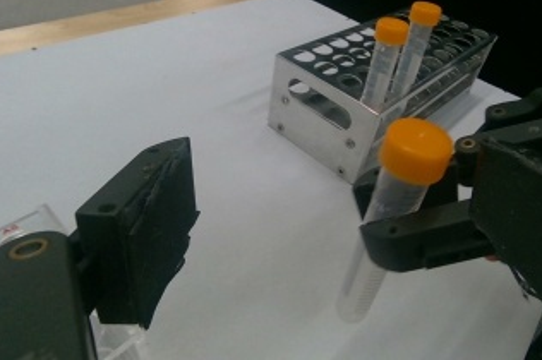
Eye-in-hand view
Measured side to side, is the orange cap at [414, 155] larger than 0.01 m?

Yes

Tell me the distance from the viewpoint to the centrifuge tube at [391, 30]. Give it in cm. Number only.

23.7

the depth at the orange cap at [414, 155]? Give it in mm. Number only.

112

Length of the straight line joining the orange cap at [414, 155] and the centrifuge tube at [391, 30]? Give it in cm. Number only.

15.1

